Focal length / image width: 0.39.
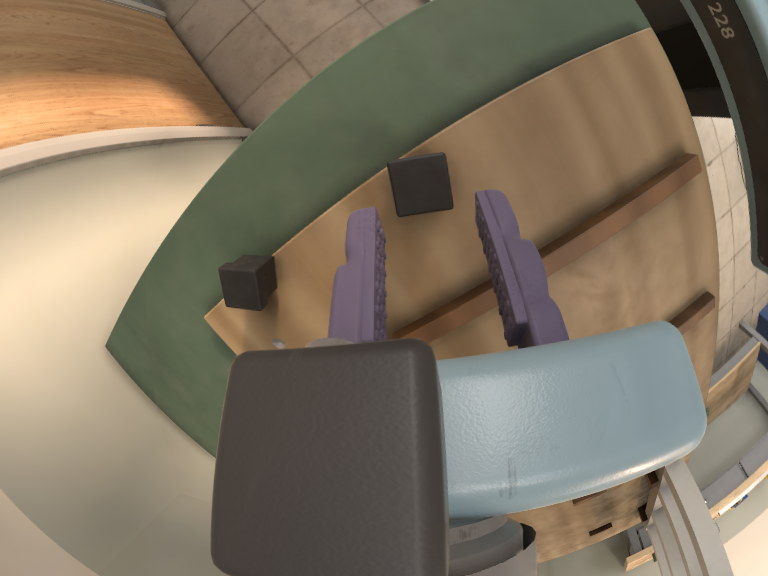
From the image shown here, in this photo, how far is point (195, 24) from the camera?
28.49 inches

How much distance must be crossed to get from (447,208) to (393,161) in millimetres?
30

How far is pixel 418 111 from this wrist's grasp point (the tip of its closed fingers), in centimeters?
7.7

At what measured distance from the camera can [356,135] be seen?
153 millimetres

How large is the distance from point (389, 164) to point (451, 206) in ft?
0.103

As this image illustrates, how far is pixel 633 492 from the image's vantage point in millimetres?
292

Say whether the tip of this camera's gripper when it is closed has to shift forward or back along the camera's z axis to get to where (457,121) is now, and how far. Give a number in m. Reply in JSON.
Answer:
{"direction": "forward", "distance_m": 0.019}

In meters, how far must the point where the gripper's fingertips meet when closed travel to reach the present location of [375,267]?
0.030

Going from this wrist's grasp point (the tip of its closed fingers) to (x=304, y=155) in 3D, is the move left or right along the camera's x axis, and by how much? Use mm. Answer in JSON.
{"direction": "left", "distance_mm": 45}

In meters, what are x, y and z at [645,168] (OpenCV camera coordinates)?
(0.159, -0.073, 0.125)

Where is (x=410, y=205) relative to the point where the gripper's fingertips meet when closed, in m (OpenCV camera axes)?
(0.012, -0.009, 0.009)

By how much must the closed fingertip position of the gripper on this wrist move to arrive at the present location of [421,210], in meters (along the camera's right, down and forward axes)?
(0.017, -0.007, 0.009)

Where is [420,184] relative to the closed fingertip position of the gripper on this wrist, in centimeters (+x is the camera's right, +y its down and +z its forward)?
(1.6, -1.7, 0.4)

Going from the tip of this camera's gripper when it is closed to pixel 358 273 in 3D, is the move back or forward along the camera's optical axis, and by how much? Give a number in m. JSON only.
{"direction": "back", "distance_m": 0.025}

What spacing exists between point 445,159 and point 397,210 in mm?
30

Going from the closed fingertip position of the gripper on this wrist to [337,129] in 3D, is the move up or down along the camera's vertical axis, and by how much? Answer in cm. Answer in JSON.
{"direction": "up", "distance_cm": 6.2}

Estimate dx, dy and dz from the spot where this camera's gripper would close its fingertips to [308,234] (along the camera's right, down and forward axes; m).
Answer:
(-0.043, -0.005, 0.052)

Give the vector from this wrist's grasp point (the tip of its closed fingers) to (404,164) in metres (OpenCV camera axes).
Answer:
(0.009, -0.025, 0.001)

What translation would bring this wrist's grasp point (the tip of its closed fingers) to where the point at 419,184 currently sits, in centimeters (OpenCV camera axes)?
(1.5, -1.7, 0.4)

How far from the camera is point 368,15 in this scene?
0.721 metres
